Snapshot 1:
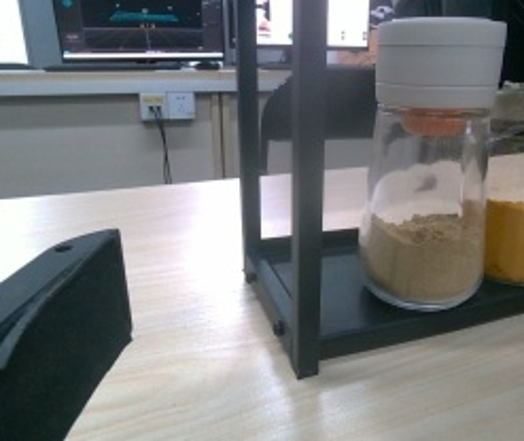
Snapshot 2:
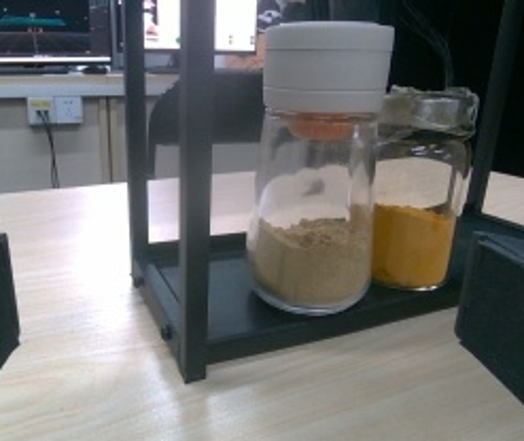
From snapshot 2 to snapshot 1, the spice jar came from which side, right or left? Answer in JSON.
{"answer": "left"}
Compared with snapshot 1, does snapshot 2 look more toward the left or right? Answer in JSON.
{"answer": "right"}
